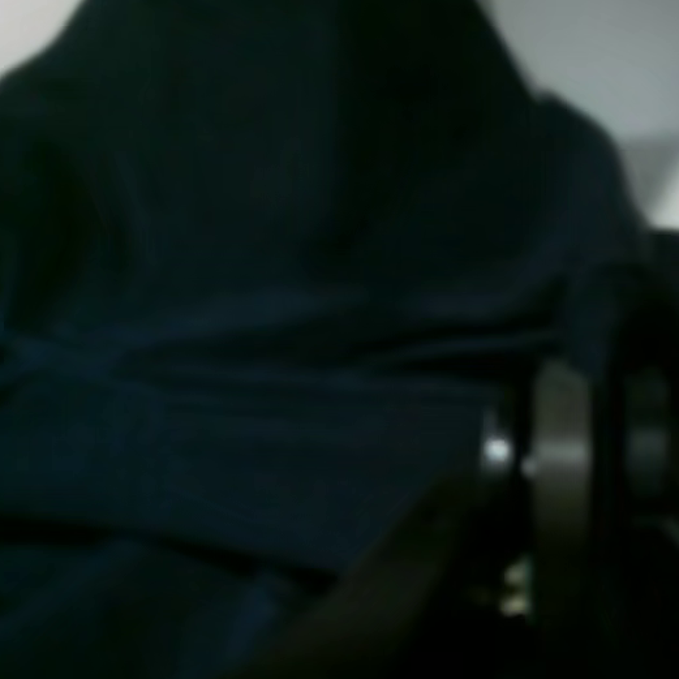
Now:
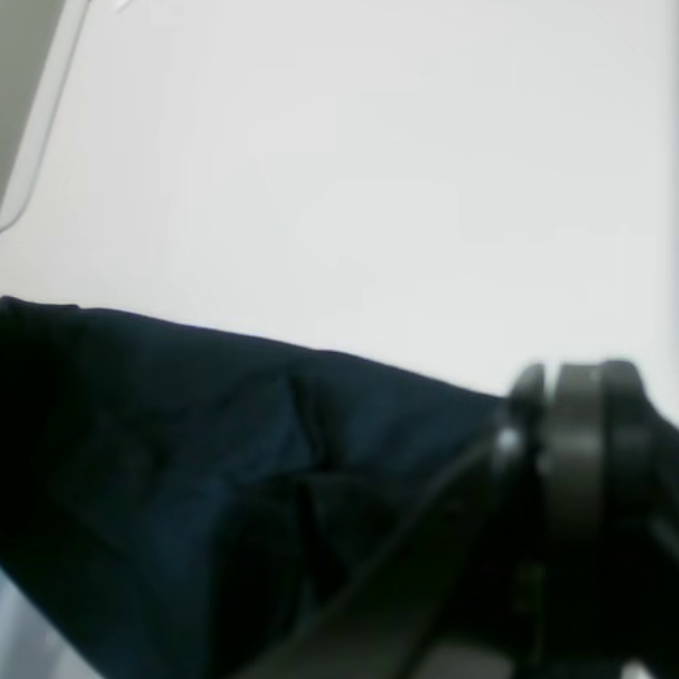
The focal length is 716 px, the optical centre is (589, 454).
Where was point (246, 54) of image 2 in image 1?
out of view
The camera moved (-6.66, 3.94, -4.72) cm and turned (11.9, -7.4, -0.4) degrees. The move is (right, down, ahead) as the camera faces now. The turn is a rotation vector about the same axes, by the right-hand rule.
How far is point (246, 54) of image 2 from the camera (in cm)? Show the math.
In image 1: out of view, so can't triangulate
Estimated depth ~ 45.7 cm
